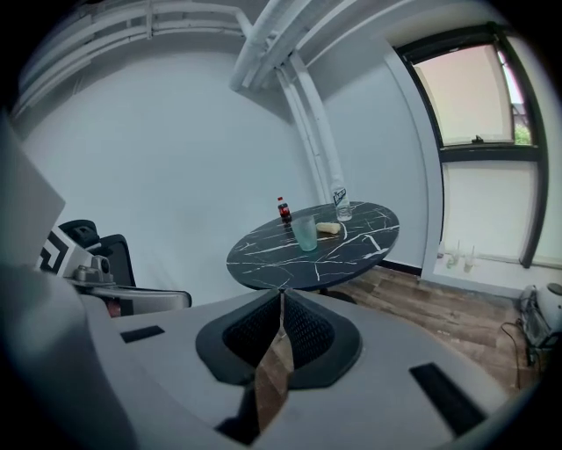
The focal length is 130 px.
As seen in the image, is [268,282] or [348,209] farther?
[348,209]

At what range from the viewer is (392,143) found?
0.618m

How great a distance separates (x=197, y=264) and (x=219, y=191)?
579 millimetres

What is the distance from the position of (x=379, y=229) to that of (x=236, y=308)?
46.9 cm

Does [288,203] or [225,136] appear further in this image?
[288,203]

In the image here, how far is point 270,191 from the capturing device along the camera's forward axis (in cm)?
115.0

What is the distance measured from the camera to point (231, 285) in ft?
3.320

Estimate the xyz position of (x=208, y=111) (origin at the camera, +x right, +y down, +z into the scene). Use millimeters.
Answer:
(-591, -911, 796)

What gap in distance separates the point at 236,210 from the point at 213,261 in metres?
0.433

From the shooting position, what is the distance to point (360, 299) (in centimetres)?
84.9

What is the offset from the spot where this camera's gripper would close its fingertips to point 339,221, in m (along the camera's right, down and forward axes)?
(0.263, -0.067, 0.457)

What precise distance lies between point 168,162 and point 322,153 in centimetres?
111.3

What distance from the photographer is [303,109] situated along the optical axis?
819 mm

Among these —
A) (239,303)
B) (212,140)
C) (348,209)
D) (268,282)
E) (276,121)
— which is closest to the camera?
(239,303)

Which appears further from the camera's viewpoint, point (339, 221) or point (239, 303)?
point (339, 221)

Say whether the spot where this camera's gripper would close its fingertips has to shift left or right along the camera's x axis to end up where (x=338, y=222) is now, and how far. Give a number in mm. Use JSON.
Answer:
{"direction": "right", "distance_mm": 253}

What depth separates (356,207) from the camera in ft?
2.159

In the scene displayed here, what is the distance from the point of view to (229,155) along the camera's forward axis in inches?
36.87

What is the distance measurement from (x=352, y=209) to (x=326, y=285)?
513mm

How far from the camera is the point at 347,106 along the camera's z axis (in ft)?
2.362

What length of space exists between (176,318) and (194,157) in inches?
42.96

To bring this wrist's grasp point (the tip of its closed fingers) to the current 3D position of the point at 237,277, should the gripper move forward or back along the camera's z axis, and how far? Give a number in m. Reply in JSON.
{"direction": "forward", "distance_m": 0.289}

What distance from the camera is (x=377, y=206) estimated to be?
577mm

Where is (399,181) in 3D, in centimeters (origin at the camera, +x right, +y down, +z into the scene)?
(77.9, -28.2, 68.3)

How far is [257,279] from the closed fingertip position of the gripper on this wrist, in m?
0.273

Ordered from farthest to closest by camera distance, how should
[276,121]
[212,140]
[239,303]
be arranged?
[276,121]
[212,140]
[239,303]

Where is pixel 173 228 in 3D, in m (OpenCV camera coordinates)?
(-0.751, 0.027, 0.771)
